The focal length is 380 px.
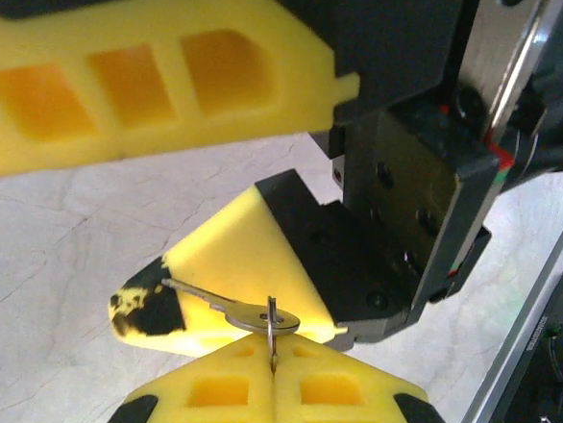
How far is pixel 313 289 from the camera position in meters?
0.105

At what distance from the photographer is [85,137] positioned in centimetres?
4.4

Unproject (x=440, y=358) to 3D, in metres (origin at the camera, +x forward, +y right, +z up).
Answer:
(0.294, 0.123, -0.114)

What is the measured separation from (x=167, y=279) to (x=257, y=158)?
21.6 cm

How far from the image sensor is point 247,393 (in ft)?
0.229

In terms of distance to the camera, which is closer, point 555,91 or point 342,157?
point 555,91

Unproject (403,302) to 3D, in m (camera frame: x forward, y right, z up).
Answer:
(0.101, 0.032, -0.024)

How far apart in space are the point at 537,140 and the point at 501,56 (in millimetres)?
24

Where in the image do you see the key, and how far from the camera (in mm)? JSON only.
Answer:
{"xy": [243, 312], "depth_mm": 95}

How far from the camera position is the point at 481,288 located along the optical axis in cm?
34.0

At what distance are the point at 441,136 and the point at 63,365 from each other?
0.748 feet

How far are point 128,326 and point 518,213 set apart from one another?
0.422 metres

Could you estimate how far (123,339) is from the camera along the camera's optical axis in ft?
0.330

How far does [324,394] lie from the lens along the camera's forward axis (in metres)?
0.073

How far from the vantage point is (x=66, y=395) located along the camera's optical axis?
20.0 centimetres

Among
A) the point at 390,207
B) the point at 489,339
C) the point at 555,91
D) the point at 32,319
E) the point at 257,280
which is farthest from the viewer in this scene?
the point at 489,339

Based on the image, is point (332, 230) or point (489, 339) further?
point (489, 339)

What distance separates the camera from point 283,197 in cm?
12.7
